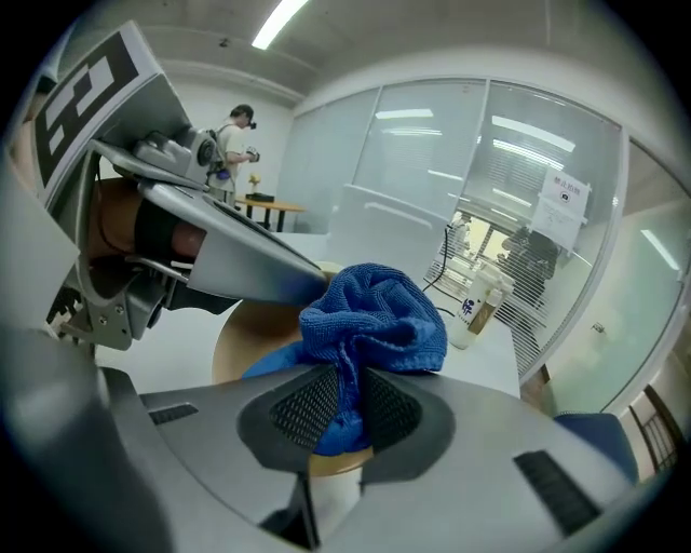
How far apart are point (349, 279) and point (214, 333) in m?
0.261

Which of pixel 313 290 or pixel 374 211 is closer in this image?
pixel 313 290

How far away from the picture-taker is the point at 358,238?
41.9cm

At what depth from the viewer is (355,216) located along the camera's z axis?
0.395 m

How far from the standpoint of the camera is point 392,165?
121.3 cm

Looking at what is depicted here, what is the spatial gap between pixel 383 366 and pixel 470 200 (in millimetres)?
1262

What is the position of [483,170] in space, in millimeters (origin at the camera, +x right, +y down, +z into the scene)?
(876, -713, 782)

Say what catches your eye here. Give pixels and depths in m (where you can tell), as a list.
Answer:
- bunched blue cloth [373, 314]: 0.097 m
- bowl [247, 337]

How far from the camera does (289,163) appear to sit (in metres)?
2.318

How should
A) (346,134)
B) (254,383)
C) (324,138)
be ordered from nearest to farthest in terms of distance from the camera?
(254,383)
(346,134)
(324,138)

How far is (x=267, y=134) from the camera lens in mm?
2126

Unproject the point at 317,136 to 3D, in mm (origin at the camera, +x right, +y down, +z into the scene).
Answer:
(-439, -1917, 1786)

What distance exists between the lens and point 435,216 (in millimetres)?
386

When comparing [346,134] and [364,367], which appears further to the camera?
[346,134]

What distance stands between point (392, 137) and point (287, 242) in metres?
1.366

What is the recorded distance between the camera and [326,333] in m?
0.089

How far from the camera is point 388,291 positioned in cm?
10.2

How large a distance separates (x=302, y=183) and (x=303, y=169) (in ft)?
0.705
